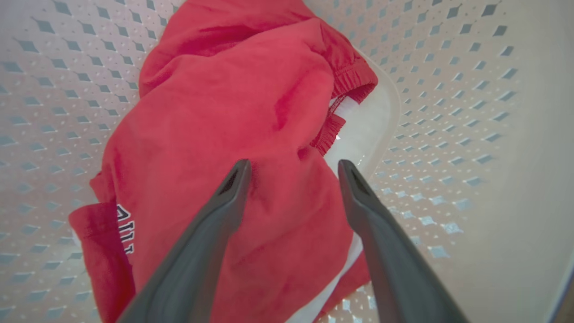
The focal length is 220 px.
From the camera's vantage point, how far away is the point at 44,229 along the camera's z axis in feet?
0.48

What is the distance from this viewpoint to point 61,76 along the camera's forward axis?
4.39 inches

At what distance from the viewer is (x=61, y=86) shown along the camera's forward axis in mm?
113

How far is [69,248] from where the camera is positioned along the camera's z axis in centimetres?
15.3

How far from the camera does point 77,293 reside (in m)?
0.15

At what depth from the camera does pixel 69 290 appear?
14.8 cm

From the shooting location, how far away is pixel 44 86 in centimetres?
10.6
